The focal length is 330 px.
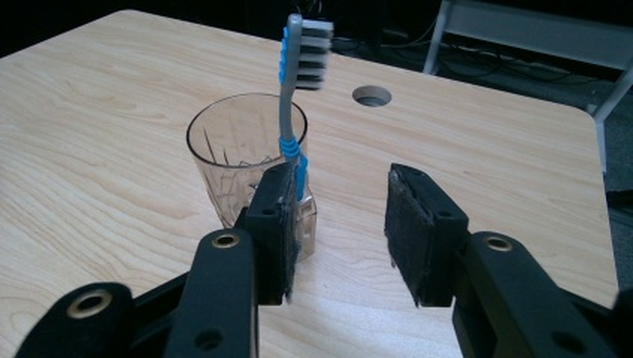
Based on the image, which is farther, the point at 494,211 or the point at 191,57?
the point at 191,57

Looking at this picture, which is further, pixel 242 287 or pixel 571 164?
pixel 571 164

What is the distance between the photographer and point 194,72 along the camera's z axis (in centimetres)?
46.4

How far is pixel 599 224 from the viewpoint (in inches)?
10.80

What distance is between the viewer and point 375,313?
0.225m

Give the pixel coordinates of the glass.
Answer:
(239, 157)

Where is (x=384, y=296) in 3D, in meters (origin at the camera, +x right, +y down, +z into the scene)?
(0.049, 0.085, 0.234)

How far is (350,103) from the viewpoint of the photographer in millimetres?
403

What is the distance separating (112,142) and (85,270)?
162 mm

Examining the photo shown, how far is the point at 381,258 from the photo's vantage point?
25.4cm

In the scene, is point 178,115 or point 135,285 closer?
point 135,285

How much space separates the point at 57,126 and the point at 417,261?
45.4 cm

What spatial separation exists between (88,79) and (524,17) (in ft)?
5.075

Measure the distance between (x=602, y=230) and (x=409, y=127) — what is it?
0.639 feet

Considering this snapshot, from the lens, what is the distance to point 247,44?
52.5cm

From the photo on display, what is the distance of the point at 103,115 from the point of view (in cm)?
39.4

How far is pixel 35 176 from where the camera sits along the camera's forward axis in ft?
1.062

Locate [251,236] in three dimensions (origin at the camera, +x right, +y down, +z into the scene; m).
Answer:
(-0.015, 0.013, 0.073)
